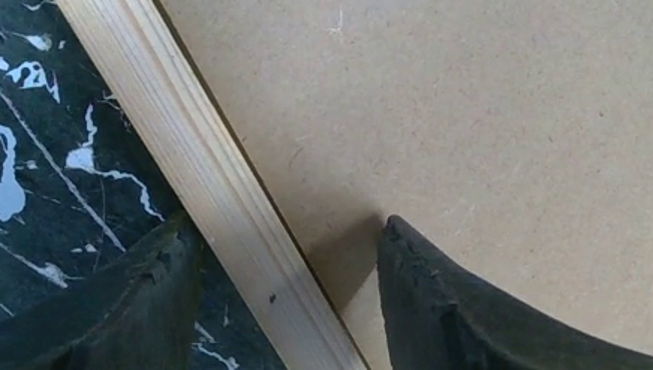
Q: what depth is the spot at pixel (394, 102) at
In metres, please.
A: About 0.148 m
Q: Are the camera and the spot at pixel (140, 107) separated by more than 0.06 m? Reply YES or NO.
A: YES
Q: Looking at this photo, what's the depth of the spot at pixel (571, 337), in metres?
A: About 0.081 m
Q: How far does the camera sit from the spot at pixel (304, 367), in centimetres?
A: About 15.3 cm
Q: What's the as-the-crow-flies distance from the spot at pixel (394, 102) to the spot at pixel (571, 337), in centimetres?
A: About 7.7 cm
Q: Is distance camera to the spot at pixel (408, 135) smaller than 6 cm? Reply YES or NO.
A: NO
